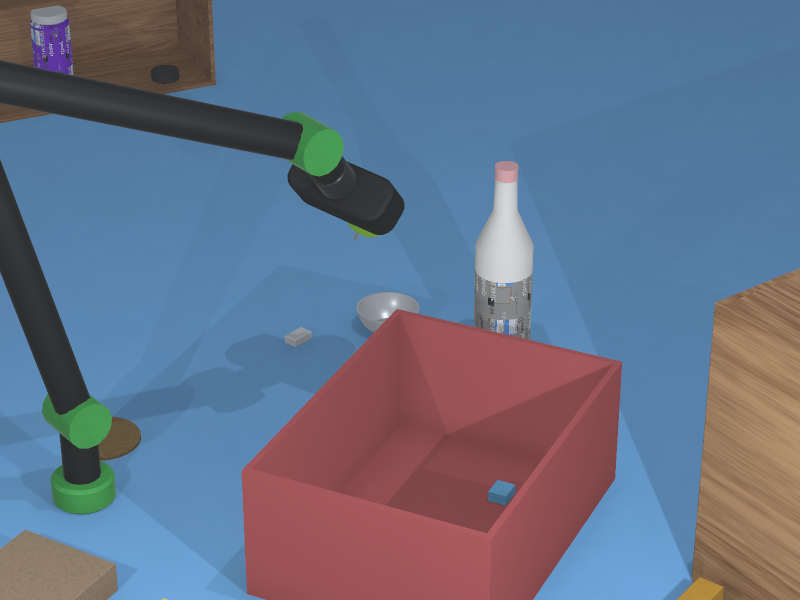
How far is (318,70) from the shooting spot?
370.2cm

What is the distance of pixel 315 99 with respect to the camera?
3.59m

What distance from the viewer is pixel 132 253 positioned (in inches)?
122.03

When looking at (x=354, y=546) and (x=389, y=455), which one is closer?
(x=354, y=546)

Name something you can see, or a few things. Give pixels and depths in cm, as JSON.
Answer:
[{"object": "block", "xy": [501, 492], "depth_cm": 252.3}, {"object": "bowl", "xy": [383, 307], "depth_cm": 292.6}]

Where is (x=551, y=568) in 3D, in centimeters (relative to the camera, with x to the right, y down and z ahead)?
(17.6, 31.1, 241.0)

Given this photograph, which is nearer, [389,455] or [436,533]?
[436,533]

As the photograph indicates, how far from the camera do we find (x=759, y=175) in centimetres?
333.0

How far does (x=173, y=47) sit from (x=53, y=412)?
4.697ft

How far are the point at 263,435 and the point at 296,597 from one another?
36.4cm

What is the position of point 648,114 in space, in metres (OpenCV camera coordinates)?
(0.423, -0.316, 3.536)

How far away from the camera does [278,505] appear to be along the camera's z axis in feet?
7.53

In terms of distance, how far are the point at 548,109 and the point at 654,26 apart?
0.44 metres

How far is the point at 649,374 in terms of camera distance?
279.8 centimetres

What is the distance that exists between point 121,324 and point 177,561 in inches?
22.40

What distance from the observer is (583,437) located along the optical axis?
241.6 cm

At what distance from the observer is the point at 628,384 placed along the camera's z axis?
9.106 feet

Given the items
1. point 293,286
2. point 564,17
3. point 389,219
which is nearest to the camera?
point 389,219
